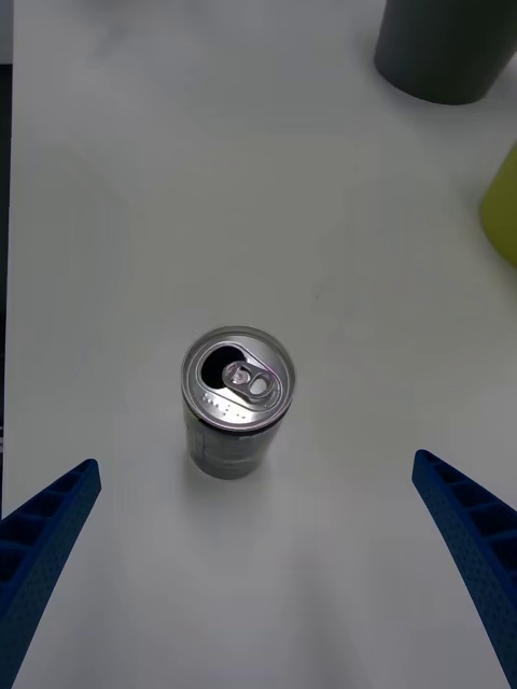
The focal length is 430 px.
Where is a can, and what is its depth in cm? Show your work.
Location: (234, 395)
Opposite edges: (183, 405), (291, 399)
Size in pixels = √((291 - 183)² + (405 - 399)²) = 108 px
Physical size ≈ 4.8 cm
Depth = focal length × physical size / size in pixels = 430 × 4.8 / 108 = 19.1 cm
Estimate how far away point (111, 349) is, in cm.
29.3
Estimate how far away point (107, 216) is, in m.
0.35
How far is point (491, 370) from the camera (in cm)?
33.0
